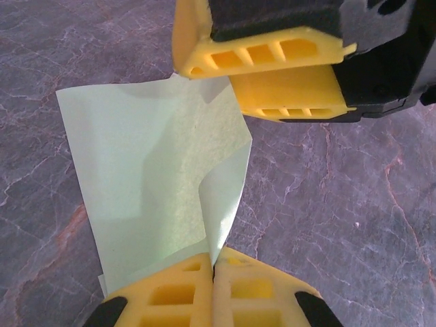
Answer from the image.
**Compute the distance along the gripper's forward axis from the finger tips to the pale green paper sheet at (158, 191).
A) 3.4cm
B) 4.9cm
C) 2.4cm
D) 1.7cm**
B

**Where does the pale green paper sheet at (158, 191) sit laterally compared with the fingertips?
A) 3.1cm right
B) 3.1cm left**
B

